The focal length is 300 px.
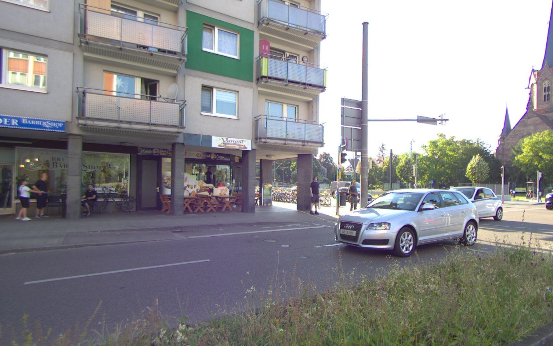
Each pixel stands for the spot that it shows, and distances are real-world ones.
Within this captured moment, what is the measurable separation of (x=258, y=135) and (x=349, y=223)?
9769 mm

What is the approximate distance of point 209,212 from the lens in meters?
13.7

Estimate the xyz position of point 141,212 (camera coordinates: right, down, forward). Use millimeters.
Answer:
(-6013, 1677, 13568)

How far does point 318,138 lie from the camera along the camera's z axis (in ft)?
52.5

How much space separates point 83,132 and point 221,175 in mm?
10555

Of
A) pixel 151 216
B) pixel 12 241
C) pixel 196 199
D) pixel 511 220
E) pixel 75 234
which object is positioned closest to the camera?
pixel 12 241

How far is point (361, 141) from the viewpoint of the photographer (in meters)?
19.3

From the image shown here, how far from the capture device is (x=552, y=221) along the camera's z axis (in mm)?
12178

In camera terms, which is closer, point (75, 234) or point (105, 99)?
point (75, 234)

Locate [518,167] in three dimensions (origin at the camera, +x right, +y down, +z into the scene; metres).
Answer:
(57.42, -1.35, 71.15)

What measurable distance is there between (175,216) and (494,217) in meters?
14.5

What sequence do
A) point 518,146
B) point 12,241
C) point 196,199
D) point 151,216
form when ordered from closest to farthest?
1. point 12,241
2. point 151,216
3. point 196,199
4. point 518,146

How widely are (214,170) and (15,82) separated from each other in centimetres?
1386

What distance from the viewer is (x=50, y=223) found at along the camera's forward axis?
10106 mm

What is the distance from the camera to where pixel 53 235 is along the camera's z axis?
318 inches

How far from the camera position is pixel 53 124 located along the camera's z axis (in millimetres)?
10936

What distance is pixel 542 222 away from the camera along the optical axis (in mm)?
11892

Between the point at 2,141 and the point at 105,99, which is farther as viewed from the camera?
the point at 2,141

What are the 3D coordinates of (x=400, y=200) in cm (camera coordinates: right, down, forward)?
(357, 77, 866)

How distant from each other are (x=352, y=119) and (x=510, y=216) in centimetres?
985

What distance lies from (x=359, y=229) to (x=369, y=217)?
1.08 ft

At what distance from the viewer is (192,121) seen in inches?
536

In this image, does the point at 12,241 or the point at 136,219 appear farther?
the point at 136,219
